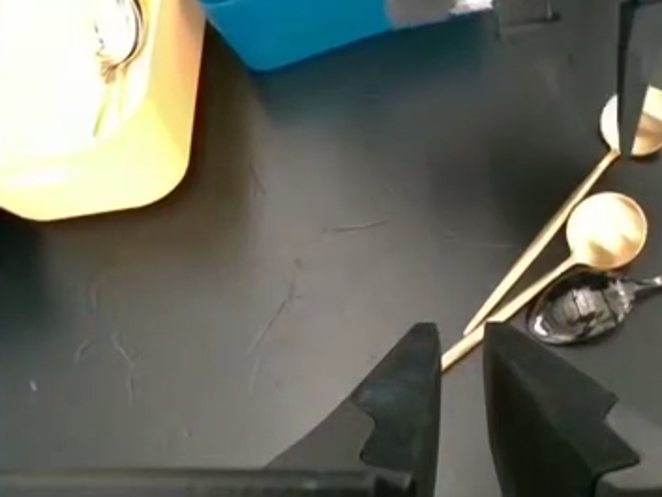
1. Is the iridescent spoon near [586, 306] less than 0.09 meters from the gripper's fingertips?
No.
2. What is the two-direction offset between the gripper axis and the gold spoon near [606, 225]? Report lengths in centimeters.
Right by 9.3 centimeters / down by 4.2 centimeters.
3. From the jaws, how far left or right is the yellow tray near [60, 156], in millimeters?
Left by 192 millimeters.
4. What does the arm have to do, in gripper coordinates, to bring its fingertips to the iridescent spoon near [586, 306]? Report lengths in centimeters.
Right by 8.2 centimeters / down by 7.9 centimeters / forward by 17.8 centimeters.
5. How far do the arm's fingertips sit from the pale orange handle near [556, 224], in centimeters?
23.2 centimeters.
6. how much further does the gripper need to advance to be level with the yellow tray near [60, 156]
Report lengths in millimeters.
221 millimeters.
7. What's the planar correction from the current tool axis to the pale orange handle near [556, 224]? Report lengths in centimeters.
Right by 7.3 centimeters / down by 4.8 centimeters.
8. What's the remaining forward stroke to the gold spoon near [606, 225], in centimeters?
19.5 centimeters.
